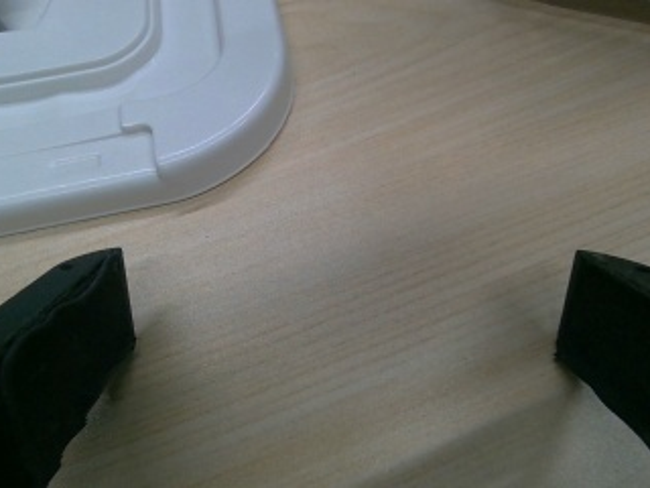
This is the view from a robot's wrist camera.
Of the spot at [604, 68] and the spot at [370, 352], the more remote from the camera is the spot at [604, 68].
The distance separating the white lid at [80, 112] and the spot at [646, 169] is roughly 15.5 centimetres.
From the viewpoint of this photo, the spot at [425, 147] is 12.3 centimetres away.
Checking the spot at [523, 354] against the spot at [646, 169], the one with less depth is the spot at [523, 354].
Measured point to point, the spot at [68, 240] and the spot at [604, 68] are 16.3 centimetres apart.
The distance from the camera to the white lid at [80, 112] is 11.5 centimetres.
